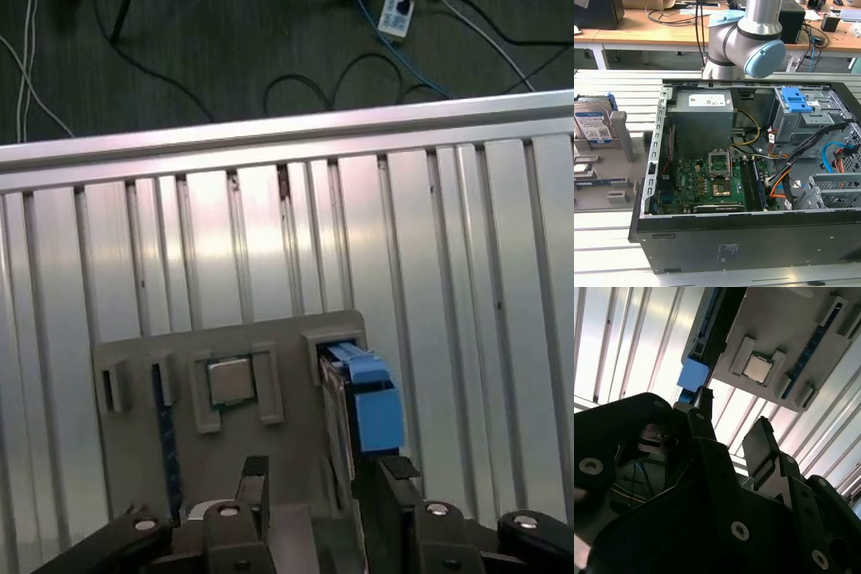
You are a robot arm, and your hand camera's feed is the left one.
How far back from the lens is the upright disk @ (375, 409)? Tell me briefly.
About 0.214 m.
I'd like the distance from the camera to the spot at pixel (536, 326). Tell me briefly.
Roughly 0.378 m from the viewpoint.
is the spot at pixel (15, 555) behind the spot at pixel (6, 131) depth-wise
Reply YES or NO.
NO
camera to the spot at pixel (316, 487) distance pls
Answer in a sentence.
The camera is 0.362 m from the spot at pixel (316, 487).
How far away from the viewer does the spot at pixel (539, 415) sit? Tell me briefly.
Maybe 0.375 m.
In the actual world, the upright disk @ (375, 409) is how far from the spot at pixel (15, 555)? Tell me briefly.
roughly 0.330 m
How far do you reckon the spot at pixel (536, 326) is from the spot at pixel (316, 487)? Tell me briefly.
Straight line: 0.216 m.
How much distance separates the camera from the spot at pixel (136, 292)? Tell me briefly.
About 0.376 m.
